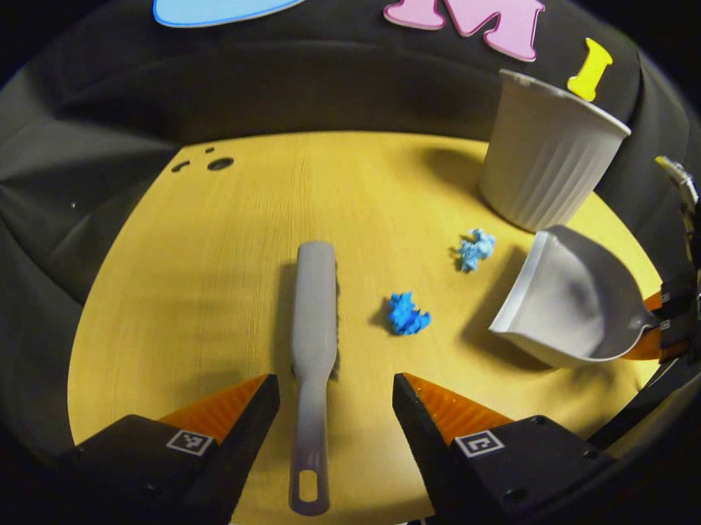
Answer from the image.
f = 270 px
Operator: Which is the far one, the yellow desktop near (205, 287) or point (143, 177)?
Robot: point (143, 177)
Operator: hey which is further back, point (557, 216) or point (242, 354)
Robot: point (557, 216)
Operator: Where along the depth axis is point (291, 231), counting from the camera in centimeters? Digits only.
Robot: 31.2
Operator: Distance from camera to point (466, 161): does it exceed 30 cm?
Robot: yes
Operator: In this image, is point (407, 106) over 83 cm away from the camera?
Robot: no
